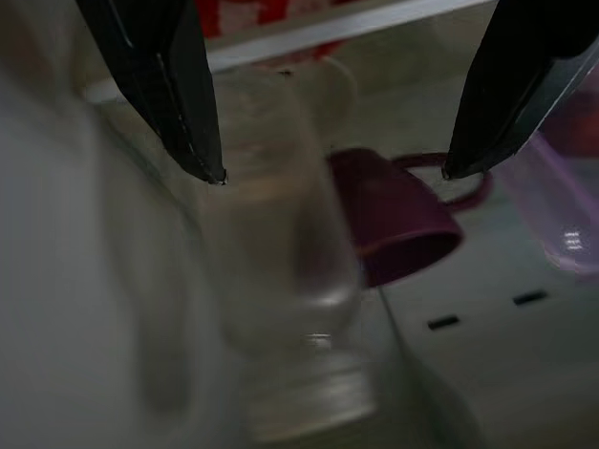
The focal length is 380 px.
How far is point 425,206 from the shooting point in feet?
0.57

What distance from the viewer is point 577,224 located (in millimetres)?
131

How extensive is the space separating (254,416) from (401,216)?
103 mm

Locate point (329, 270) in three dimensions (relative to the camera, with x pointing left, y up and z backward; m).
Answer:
(-0.009, -0.014, -0.116)

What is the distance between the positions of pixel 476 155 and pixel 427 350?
0.884 feet

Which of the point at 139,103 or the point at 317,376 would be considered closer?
the point at 139,103

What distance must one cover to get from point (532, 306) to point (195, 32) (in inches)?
14.34

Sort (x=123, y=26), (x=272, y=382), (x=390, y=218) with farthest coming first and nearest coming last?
(x=390, y=218), (x=272, y=382), (x=123, y=26)

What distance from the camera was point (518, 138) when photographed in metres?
0.08

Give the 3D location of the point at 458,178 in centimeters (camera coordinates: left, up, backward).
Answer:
(-4.4, 1.3, -10.4)

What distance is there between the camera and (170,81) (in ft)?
0.23

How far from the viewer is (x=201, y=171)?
0.316 feet

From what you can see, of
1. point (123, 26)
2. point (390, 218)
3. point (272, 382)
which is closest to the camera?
point (123, 26)

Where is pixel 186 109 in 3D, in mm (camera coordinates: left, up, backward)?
(23, 23, -76)

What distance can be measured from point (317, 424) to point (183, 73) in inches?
3.53

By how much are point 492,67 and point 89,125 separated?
13.0 centimetres

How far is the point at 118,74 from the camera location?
0.07 m

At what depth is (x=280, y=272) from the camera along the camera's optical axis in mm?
118

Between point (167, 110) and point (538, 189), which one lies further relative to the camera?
point (538, 189)

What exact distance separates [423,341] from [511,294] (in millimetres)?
94

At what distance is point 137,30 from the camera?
0.06m

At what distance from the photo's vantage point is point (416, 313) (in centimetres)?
35.0

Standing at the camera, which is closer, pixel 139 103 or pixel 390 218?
pixel 139 103
